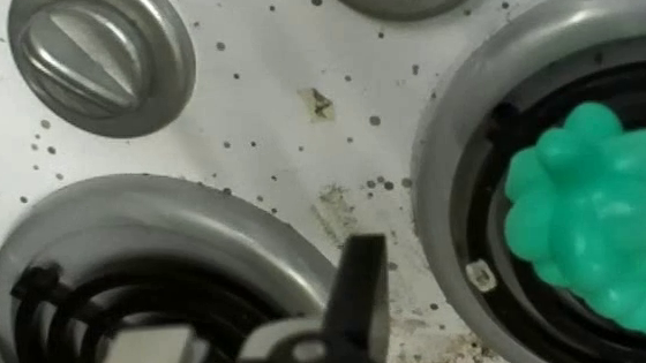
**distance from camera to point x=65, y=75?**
The distance from the camera to point x=65, y=75 is 9.1 inches.

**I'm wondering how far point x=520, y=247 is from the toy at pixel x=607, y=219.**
The toy at pixel x=607, y=219 and point x=520, y=247 are 0.8 inches apart.

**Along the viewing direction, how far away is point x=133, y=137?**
Point x=133, y=137 has a depth from the camera of 10.1 inches.

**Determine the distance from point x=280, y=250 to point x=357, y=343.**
Measured point to point, point x=280, y=250 and point x=357, y=343 are 5.3 inches apart.

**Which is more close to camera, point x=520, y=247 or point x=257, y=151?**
Between point x=257, y=151 and point x=520, y=247, the nearer to the camera turns out to be point x=520, y=247.

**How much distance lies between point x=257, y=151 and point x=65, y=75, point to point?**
Point x=257, y=151 and point x=65, y=75 sit about 2.1 inches from each other.

